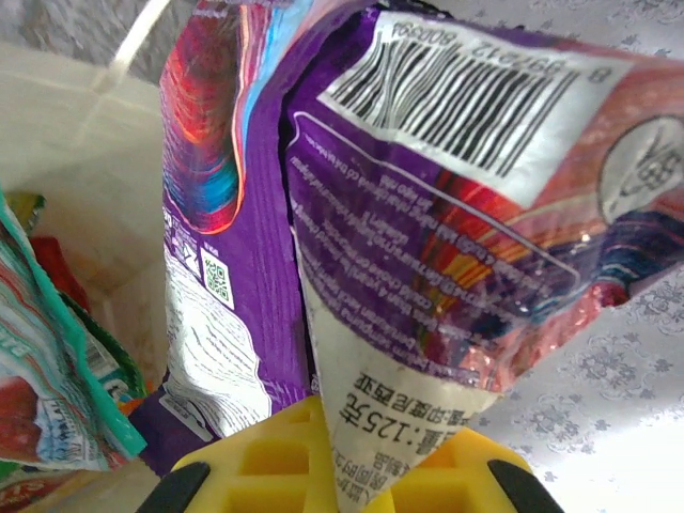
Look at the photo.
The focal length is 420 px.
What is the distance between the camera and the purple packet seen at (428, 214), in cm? 5.1 cm.
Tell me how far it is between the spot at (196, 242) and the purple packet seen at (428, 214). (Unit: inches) 2.6 in.
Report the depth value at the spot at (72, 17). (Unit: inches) 15.4 in.
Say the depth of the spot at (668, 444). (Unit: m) 0.398 m.
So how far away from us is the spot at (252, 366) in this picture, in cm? 10.4 cm.
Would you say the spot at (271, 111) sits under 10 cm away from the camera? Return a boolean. True
